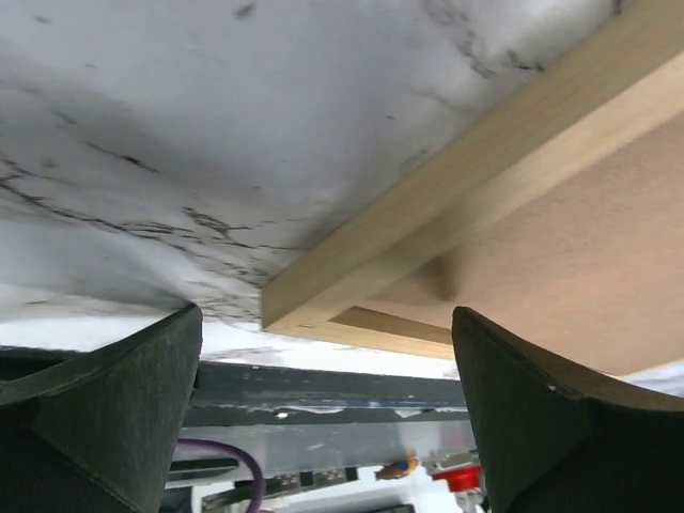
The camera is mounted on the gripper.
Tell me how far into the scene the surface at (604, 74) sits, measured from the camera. Depth: 73 millimetres.
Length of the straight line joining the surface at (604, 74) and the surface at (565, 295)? Straight line: 115 millimetres.
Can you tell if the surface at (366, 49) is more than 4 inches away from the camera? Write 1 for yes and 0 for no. 0
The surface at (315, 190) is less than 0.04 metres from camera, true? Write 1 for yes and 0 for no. 0
